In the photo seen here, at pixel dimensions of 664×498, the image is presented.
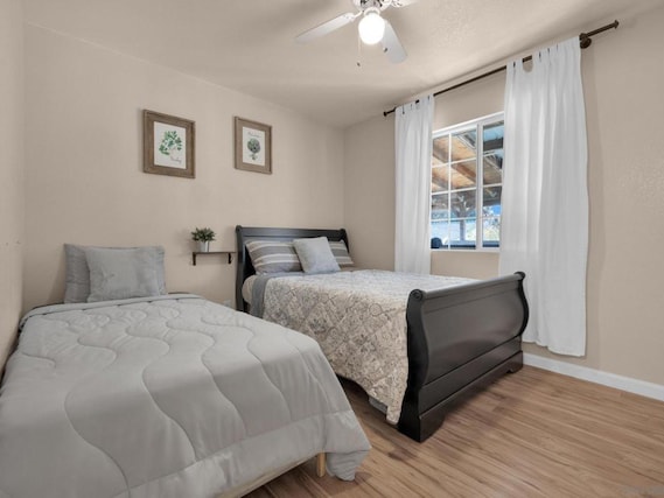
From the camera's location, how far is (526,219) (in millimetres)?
2601

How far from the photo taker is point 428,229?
10.7 feet

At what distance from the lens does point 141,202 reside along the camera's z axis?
2745 mm

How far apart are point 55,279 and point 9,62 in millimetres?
1458

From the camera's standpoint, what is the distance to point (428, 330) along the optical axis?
1.65m

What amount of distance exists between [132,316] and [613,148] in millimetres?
3291

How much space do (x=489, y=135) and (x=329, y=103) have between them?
66.1 inches

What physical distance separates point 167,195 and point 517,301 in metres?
3.04

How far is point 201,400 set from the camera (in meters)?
1.02

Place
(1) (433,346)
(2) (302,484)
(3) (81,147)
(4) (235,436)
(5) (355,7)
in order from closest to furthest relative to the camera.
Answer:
(4) (235,436) < (2) (302,484) < (1) (433,346) < (5) (355,7) < (3) (81,147)

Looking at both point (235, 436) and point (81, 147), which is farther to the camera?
point (81, 147)

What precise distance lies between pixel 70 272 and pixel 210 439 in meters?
2.01

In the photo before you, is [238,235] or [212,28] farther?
[238,235]

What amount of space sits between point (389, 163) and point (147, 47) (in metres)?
2.52

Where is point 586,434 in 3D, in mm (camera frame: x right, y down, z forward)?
(1354, 986, 1702)

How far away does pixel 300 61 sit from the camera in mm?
2720

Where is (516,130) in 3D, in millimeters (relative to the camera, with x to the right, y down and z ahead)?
(1526, -984, 2653)

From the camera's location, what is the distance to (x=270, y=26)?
2.28 m

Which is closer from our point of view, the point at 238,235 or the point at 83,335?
the point at 83,335

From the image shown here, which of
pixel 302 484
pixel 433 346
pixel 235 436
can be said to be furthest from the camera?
pixel 433 346

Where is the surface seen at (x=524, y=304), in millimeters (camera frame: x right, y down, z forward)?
(1514, 439, 2520)

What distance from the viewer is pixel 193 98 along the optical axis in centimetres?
300

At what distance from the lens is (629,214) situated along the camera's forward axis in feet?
7.21
